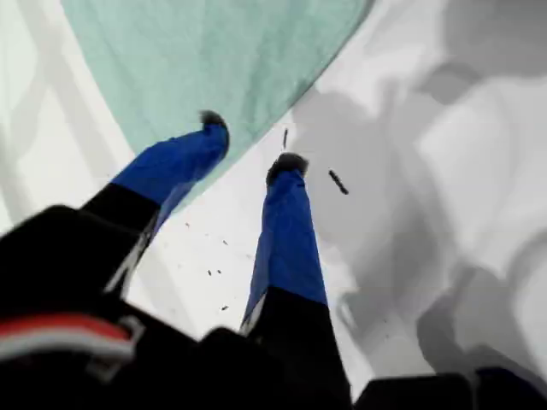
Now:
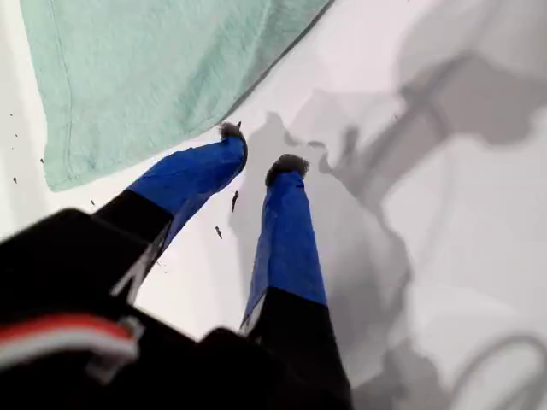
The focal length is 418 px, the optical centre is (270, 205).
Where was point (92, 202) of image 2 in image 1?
[187, 229]
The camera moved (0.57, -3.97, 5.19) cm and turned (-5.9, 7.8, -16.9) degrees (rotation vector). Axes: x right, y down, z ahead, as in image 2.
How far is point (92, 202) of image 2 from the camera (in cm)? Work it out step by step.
In image 1: (187, 229)
Lens distortion: small
Corrected for the turn = (187, 229) rotated by (5.9, -7.8, 16.9) degrees = (129, 152)
Shift in y = 152 - 202 = -50 px
Pixels from centre = 152 - 205 = -53 px
Depth = (focal length · move down - pixels from centre · move ahead) / shift = (418 · (-3.97) - (-53) · 5.19) / (-50) = (-1659.46 - (-275.07)) / (-50) = -1384.39 / (-50) = 27.7 cm
